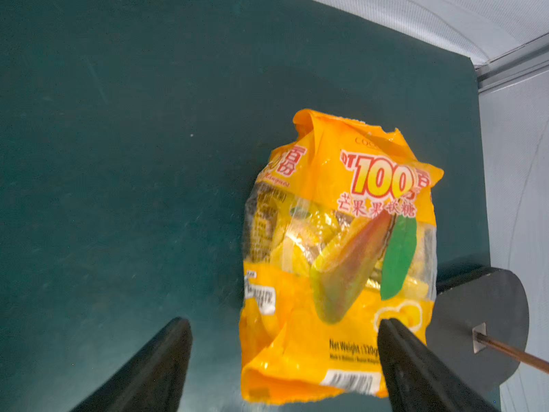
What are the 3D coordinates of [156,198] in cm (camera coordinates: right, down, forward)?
(-7.7, -0.4, 15.3)

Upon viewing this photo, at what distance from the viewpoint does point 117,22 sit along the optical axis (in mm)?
148

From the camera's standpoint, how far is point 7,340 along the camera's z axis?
0.126 meters

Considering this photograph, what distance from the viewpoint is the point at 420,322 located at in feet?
0.484

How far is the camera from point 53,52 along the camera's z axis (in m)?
0.135

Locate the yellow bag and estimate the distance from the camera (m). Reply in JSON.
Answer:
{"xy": [337, 249], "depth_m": 0.131}

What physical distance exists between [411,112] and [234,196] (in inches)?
8.44

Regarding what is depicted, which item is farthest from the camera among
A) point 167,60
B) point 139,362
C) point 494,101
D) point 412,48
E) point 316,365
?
point 494,101

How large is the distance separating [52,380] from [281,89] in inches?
8.94

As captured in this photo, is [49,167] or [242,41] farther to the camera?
[242,41]

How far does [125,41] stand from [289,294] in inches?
7.02

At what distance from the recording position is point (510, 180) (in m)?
0.314

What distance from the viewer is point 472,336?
24.4 centimetres

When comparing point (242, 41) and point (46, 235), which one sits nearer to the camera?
point (46, 235)

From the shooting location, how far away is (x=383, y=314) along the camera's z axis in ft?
0.462

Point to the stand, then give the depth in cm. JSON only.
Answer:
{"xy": [478, 303], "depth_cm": 25.0}

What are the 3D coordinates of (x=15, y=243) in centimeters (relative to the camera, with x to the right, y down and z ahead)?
(-13.9, 1.9, 12.8)

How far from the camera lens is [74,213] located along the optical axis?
13.7cm

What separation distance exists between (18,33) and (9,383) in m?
0.175
